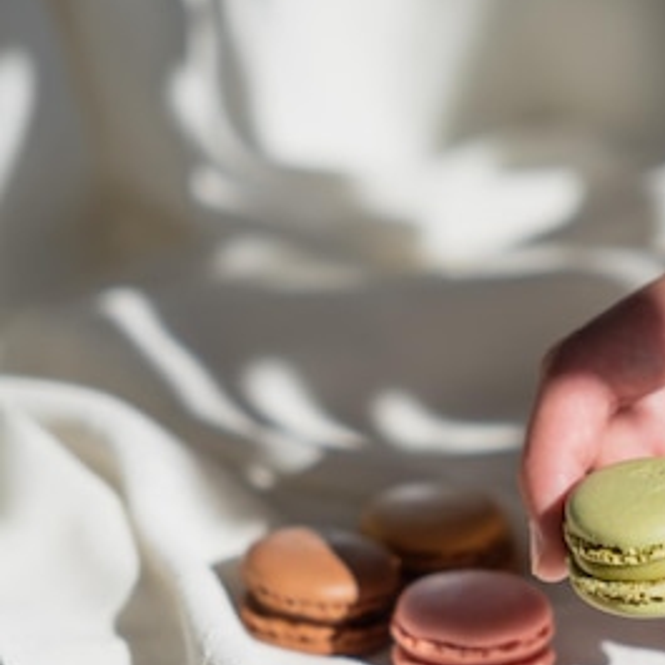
How wide should I open the fingers to get around the brown macaron at (319,590)? No need to be exact. Reply in plain English. Answer: About 44 mm.
